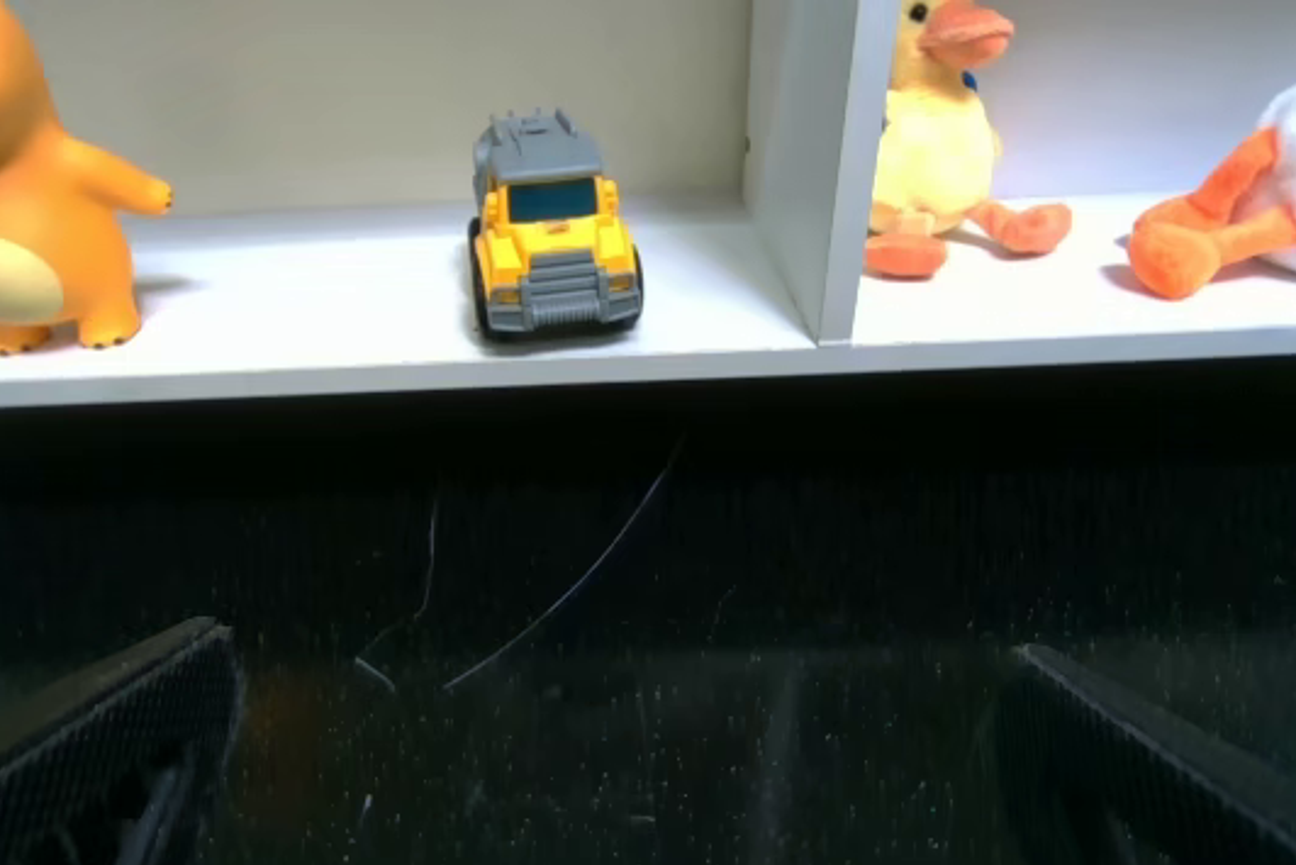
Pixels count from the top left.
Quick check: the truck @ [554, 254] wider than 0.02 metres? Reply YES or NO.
YES
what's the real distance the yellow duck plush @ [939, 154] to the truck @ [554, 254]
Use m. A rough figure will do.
0.18 metres
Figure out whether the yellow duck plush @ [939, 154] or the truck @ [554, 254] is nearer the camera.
the truck
